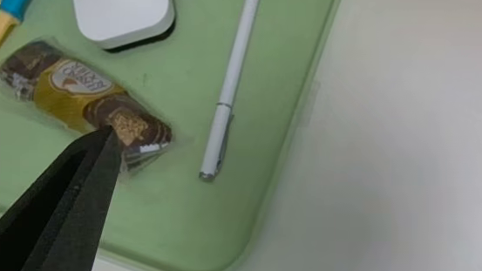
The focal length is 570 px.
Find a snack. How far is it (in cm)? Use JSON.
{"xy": [49, 78], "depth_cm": 33.2}
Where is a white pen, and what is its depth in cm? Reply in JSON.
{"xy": [223, 115], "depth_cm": 34.0}
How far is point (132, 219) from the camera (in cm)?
33.6
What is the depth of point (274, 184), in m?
0.327
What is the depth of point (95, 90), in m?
0.327
